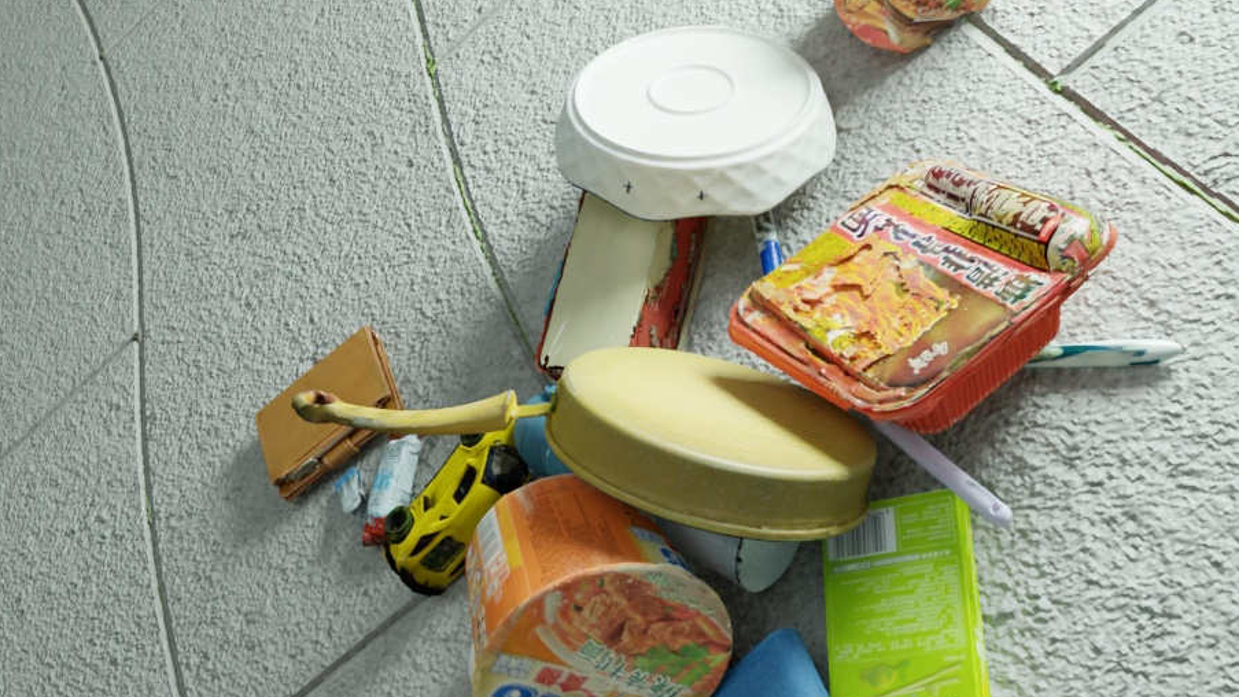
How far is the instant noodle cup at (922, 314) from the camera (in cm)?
75.4
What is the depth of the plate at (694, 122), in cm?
90.4
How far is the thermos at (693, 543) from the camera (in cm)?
83.5
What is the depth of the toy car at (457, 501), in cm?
90.6
